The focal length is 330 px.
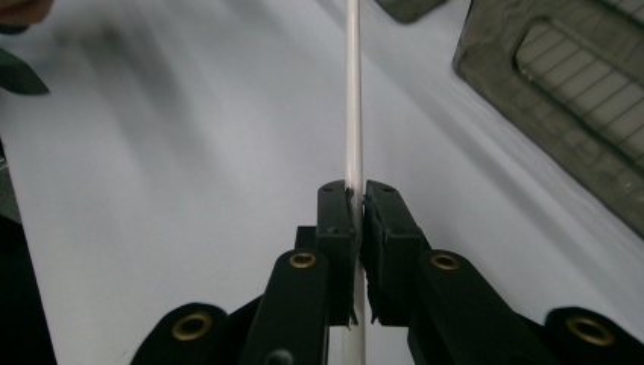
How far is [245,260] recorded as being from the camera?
17.1 centimetres

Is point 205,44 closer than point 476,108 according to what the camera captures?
No

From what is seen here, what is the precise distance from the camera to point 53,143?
221 mm

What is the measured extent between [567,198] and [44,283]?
27.9cm

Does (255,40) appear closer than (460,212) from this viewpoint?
No

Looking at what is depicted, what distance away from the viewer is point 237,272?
0.170 m

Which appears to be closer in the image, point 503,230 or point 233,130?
point 503,230

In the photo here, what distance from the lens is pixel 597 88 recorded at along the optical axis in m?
0.124

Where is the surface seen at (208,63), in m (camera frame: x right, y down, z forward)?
(-0.078, -0.082, 0.227)

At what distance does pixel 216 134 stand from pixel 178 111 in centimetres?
3.5

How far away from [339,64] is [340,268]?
6.48 inches

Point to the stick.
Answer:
(353,92)

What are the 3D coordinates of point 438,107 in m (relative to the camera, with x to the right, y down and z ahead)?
(0.066, -0.043, 0.187)

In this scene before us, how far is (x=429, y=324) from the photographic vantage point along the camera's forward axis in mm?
62

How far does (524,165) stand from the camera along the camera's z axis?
0.167 metres

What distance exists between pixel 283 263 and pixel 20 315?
28.9 centimetres

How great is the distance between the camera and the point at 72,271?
18.4 centimetres

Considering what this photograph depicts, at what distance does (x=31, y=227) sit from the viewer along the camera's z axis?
0.654ft
